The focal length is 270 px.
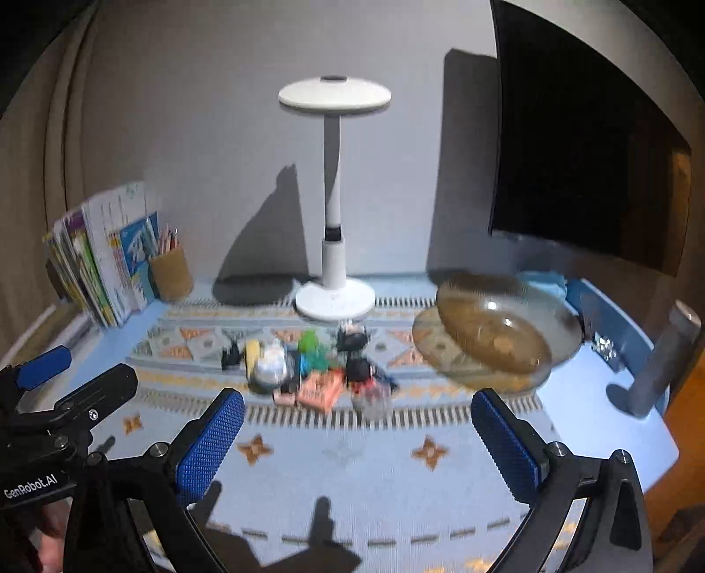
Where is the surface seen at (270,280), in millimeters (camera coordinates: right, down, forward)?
(-197, -73, 609)

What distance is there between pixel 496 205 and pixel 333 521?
21.03 inches

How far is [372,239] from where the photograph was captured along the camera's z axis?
57.4cm

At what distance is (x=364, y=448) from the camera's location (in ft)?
0.914

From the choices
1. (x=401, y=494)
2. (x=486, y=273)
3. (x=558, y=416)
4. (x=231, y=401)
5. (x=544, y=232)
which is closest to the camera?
(x=231, y=401)

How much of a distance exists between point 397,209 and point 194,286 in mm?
523

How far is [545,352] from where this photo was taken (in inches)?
15.79

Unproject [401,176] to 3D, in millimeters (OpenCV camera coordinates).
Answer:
(94, -275, 499)

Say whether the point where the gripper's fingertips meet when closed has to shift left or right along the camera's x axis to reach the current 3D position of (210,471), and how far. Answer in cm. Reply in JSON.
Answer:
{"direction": "left", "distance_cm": 5.2}

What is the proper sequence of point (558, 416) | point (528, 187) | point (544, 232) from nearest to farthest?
point (558, 416)
point (528, 187)
point (544, 232)

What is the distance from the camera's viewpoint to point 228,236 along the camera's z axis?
22.23 inches

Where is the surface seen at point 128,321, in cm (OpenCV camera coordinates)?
(-53.1, 2.1, 47.0)

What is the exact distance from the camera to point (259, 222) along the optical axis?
551 millimetres

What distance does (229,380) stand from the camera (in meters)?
0.357

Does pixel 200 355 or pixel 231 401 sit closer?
pixel 231 401

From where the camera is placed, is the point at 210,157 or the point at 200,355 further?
the point at 210,157

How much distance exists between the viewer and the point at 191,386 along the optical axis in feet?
1.113

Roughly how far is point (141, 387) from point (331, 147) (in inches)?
20.15

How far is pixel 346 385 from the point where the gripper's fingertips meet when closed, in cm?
23.9

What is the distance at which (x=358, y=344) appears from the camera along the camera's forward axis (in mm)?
403

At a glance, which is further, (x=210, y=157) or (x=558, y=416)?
(x=210, y=157)

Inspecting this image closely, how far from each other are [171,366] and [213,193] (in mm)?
384

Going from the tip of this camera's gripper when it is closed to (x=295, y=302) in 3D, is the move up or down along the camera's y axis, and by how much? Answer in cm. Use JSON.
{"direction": "up", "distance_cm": 5.6}

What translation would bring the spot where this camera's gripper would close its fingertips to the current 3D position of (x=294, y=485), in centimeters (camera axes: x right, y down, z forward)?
(-6.5, 14.3, 10.7)

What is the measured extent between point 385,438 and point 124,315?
24.35 inches

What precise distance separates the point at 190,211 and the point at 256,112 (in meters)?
0.275

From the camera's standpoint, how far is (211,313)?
50.4cm
